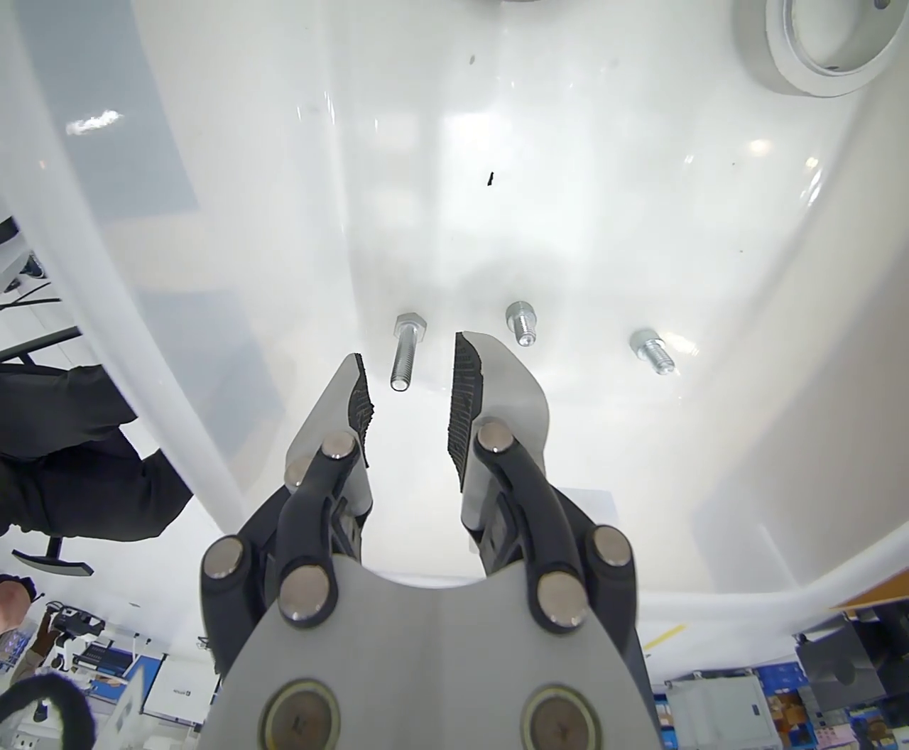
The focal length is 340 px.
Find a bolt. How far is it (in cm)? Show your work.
Location: (645, 342)
Endpoints: (637, 331), (668, 374)
Span in pixels = sqrt((668 - 637)^2 + (374 - 331)^2) = 53 px
Actual span: about 2.4 cm
Distance = focal length * actual span / span in pixels = 340 * 2.4 / 53 = 15.4 cm
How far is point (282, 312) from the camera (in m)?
0.16
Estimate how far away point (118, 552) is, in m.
2.41
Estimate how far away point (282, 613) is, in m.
0.05
